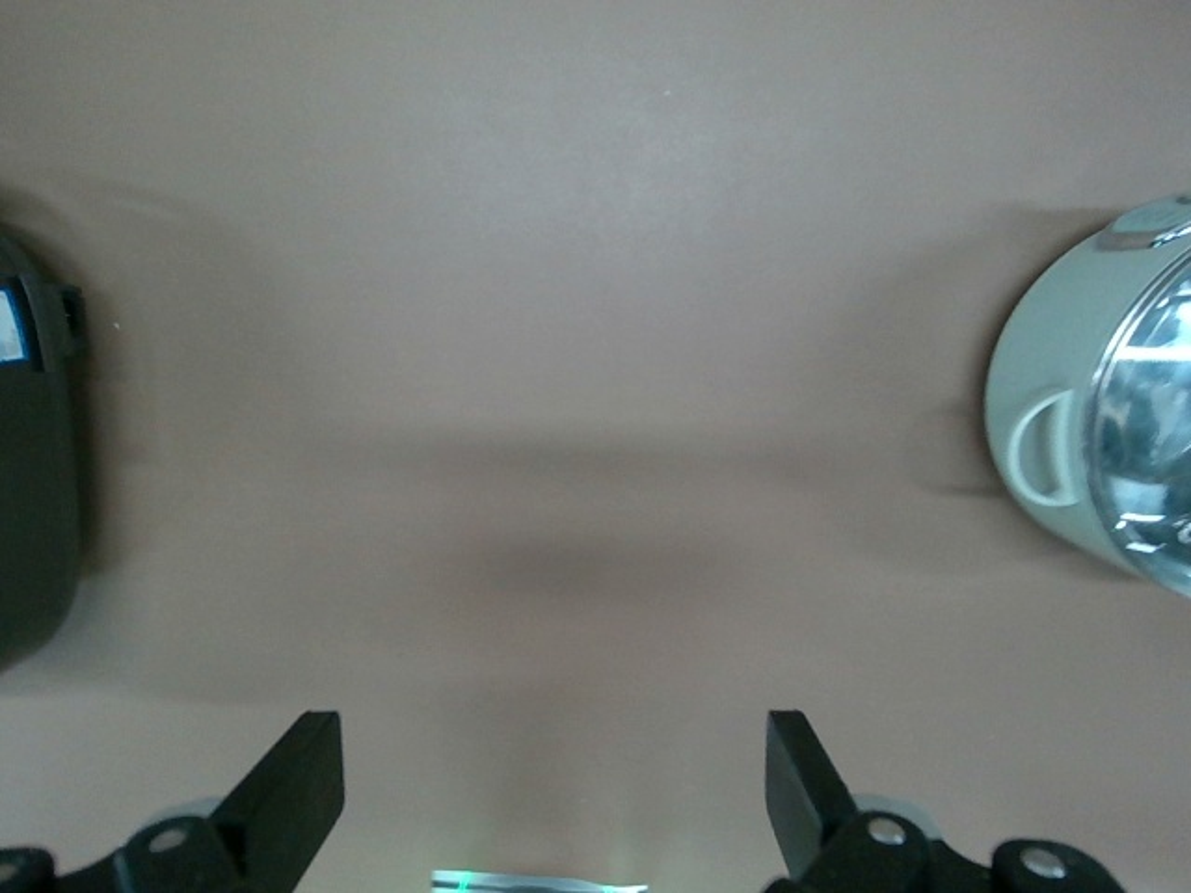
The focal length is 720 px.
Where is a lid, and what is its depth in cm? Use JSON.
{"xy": [1139, 423], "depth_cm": 41.4}
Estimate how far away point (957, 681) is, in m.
0.591
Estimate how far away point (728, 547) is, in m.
0.567
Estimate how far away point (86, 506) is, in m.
0.566
